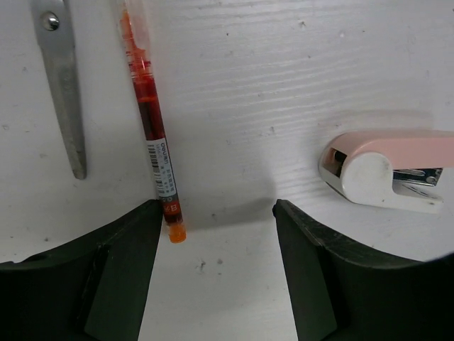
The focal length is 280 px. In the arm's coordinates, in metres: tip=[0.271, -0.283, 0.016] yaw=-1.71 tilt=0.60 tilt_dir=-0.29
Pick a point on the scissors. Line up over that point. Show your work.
Scissors: pixel (51, 14)
Spot straight below the gripper: (217, 201)
Error right in the picture ≈ -0.068 m
Error up in the picture ≈ 0.089 m
Picture right, in the arm's axes = (cos(yaw), sin(yaw)) = (cos(-1.71), sin(-1.71)) = (-0.139, -0.990)
Picture up, in the arm's axes = (-sin(yaw), cos(yaw)) = (0.990, -0.139)
Move = error right * picture right + error up * picture up = -0.068 * (-0.139, -0.990) + 0.089 * (0.990, -0.139) = (0.098, 0.055) m
New position = tip + move = (0.271, -0.283) + (0.098, 0.055) = (0.369, -0.228) m
Distance to move = sqrt(0.098^2 + 0.055^2) = 0.112 m
Lined up to begin with (within 0.02 m)? 0.112 >= 0.02, so no
